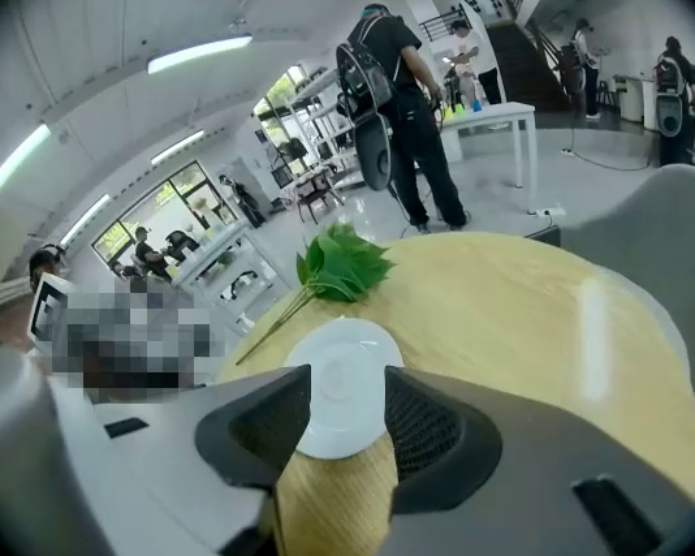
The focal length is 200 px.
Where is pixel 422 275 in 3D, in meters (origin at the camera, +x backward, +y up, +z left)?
(-0.256, 0.003, -0.101)

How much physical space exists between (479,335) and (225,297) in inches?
114.85

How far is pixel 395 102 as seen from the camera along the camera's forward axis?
78.8cm

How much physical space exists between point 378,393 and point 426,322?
91 mm

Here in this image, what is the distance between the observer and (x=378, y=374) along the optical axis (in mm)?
187

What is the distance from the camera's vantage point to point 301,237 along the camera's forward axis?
8.755 feet

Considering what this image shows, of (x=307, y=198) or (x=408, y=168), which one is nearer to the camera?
(x=408, y=168)

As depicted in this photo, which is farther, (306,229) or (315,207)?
(315,207)

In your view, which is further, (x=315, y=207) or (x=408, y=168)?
(x=315, y=207)

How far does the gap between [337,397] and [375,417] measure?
1.81 inches

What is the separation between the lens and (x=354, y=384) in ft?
0.62

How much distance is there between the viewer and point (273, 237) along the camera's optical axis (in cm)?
329.8

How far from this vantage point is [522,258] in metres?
0.19

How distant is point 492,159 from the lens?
1863 mm

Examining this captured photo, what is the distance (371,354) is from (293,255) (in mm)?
2285

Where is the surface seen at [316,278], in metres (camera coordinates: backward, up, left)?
(-0.289, 0.000, 0.045)

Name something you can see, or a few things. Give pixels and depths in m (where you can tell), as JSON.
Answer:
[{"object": "plate", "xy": [344, 358], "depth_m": 0.218}, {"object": "backpack", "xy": [383, 74]}]

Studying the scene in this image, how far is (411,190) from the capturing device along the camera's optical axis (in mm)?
1209
